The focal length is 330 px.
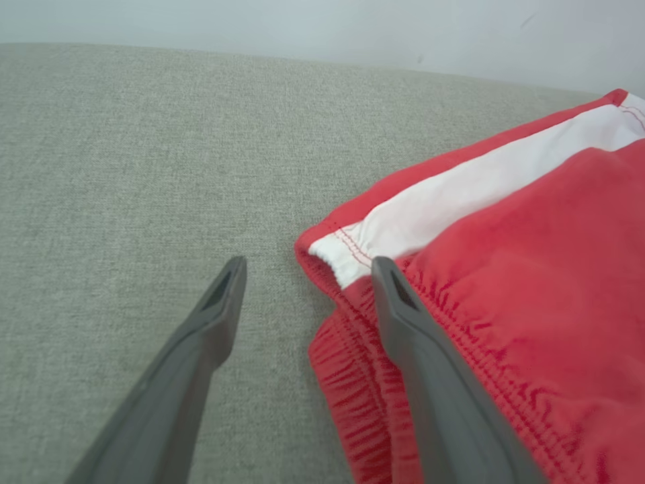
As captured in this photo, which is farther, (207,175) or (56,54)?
(56,54)

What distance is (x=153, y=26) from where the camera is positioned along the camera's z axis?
0.329m

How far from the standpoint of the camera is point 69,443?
0.092 metres

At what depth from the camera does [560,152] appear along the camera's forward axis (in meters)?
0.191

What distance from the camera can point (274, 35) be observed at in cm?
36.0

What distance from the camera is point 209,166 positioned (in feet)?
0.498

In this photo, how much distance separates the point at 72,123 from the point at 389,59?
367 millimetres

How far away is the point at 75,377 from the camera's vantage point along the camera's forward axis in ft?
0.328

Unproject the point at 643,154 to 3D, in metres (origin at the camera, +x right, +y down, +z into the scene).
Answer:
(0.199, -0.054, 0.204)

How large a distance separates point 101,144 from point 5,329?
0.294ft

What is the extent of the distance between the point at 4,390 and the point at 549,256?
0.667 ft

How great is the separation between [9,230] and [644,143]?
13.65 inches

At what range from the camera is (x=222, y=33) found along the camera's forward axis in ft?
1.141

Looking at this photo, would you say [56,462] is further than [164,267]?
No

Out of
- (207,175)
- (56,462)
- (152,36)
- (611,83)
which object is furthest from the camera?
(611,83)

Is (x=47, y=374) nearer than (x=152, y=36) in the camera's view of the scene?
Yes

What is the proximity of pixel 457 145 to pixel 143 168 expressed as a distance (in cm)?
16.7

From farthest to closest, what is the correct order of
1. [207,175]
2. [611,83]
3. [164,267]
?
[611,83] → [207,175] → [164,267]

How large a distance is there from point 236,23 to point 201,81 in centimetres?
20.7

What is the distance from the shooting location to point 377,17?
360 millimetres

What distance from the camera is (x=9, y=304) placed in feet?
0.351

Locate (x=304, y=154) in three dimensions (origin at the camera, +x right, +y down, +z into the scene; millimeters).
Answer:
(-9, -44, 166)

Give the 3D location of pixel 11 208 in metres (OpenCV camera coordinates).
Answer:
(-0.129, -0.014, 0.125)
